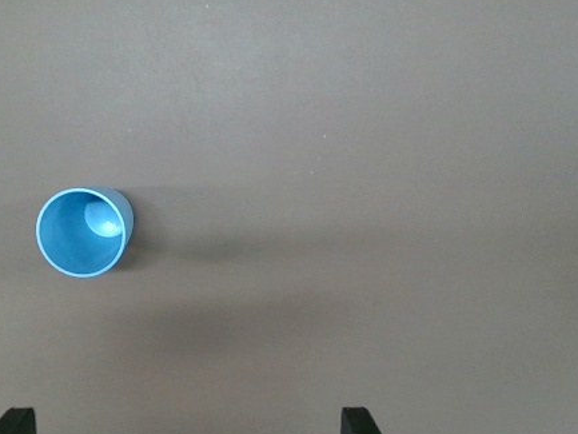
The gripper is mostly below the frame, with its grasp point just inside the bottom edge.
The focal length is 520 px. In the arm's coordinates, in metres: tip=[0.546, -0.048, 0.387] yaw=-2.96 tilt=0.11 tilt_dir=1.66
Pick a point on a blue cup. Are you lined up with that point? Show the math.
Blue cup: at (83, 227)
Going straight down, the gripper lands at: (217, 209)
Offset right in the image ≈ -0.141 m
Offset up in the image ≈ -0.015 m
Image right, in the arm's axes = (cos(yaw), sin(yaw)) = (cos(-2.96), sin(-2.96)) = (-0.984, -0.181)
Image up, in the arm's axes = (-sin(yaw), cos(yaw)) = (0.181, -0.984)
Move = offset right × image right + offset up × image up = -0.141 × (-0.984, -0.181) + (-0.015) × (0.181, -0.984) = (0.136, 0.040) m
Goal = tip + move = (0.546, -0.048) + (0.136, 0.040) = (0.682, -0.008) m
Distance to move = √(0.136² + 0.040²) = 0.142 m
Lined up (within 0.02 m)? 0.142 ≥ 0.02, so no
